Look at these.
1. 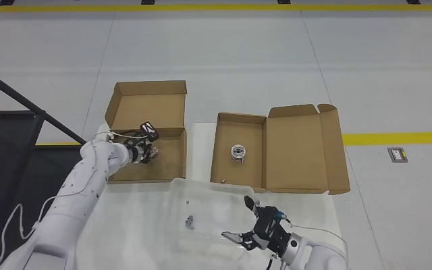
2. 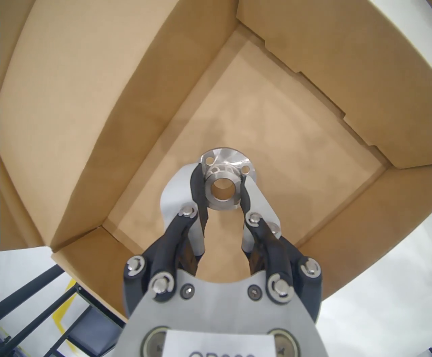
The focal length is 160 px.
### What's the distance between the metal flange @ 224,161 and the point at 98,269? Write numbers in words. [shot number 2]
Seventeen centimetres

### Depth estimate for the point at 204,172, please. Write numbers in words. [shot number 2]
Thirteen centimetres

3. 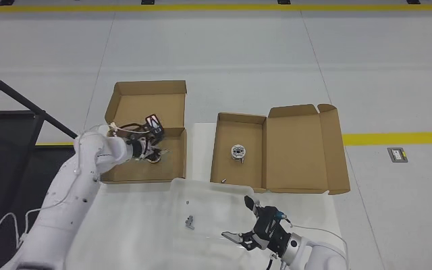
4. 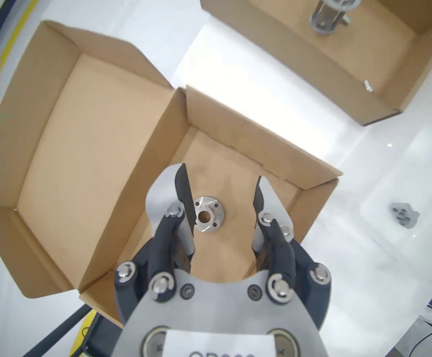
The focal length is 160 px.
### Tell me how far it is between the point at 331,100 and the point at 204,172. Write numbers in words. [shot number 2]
Thirteen centimetres

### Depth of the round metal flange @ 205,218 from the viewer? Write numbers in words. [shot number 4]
Twenty-five centimetres

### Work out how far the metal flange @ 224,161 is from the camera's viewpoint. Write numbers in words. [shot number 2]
Fourteen centimetres

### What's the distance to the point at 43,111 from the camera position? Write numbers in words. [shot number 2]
Fourteen centimetres

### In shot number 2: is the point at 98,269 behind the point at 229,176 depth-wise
Yes

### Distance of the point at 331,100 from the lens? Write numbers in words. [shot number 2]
Fourteen centimetres

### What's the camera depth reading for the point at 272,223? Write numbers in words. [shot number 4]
Nine centimetres

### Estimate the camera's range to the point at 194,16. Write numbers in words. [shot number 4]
Seventy-eight centimetres

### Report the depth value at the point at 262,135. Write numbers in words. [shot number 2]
Sixteen centimetres

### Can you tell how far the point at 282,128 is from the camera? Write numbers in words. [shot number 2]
Fifteen centimetres

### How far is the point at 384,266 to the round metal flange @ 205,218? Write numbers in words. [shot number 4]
Thirty centimetres

